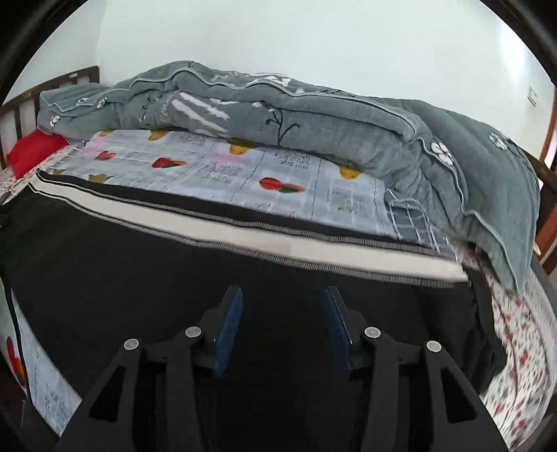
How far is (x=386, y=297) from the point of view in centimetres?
19.2

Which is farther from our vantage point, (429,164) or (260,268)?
(429,164)

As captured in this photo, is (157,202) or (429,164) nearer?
(157,202)

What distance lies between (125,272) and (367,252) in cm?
26.7

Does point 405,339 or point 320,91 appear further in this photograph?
point 320,91

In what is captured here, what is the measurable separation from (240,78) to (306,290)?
0.53 m

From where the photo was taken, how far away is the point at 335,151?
404mm

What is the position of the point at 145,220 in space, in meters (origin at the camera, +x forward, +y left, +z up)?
(0.236, 0.177, 0.020)

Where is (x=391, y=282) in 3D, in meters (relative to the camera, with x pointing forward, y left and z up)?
(0.206, -0.116, -0.049)

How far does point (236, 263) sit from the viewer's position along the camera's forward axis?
210 mm

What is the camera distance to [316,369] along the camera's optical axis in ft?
0.47

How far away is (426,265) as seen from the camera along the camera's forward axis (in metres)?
0.21

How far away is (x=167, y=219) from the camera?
24.2 centimetres

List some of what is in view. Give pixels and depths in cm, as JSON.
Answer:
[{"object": "bunched grey quilt", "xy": [313, 115], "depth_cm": 37.4}, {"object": "fruit-print sheet", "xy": [244, 167], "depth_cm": 40.3}]

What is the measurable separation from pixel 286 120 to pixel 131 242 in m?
0.35

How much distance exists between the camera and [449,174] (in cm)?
34.0

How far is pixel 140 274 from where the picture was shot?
0.591ft
